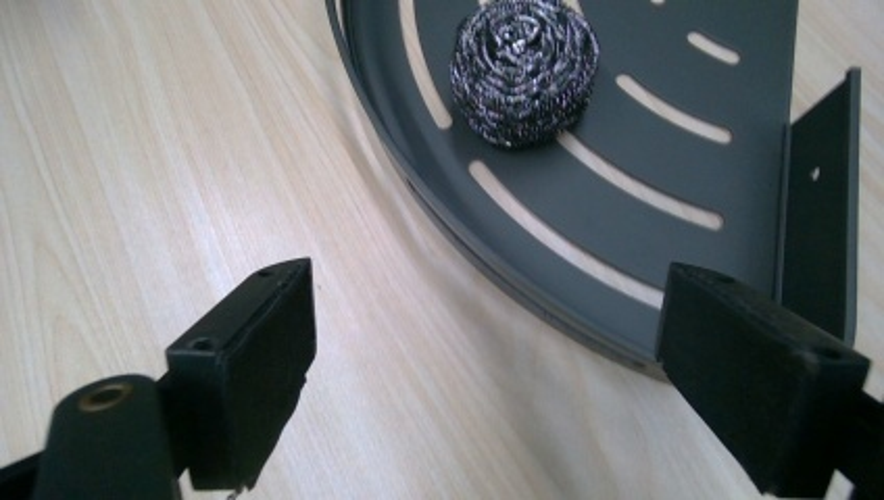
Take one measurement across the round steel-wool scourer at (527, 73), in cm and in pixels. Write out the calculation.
True size: about 5.5 cm
Edges: (451, 73), (593, 73)
Size in pixels = 593 - 451 = 142 px
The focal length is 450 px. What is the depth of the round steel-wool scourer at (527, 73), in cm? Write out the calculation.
Distance from the camera = focal length * true size / size in pixels = 450 * 5.5 / 142 = 17.4 cm
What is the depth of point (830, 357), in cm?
6.2
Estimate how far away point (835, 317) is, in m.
0.147
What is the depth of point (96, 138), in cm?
22.5
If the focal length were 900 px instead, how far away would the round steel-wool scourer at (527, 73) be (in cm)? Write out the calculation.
Distance from the camera = focal length * true size / size in pixels = 900 * 5.5 / 142 = 34.9 cm
